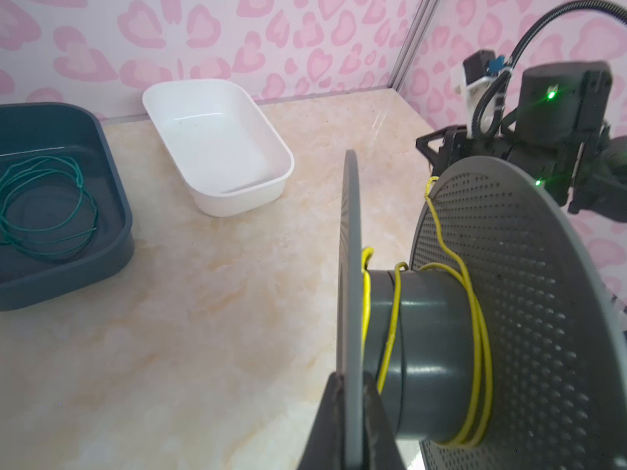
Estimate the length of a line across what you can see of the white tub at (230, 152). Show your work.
True span ≈ 16.4 cm
Edge pixels: (175, 163), (264, 115)
Span in pixels = √((264 − 175)² + (163 − 115)²) = 101 px
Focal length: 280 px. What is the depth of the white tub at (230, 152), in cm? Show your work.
Distance = focal length × true span ÷ span in pixels = 280 × 16.4 ÷ 101 = 45.5 cm
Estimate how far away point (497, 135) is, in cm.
33.9
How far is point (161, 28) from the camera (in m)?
0.443
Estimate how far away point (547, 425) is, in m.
0.081
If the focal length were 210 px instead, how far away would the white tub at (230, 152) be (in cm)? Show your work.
Distance = focal length × true span ÷ span in pixels = 210 × 16.4 ÷ 101 = 34.1 cm
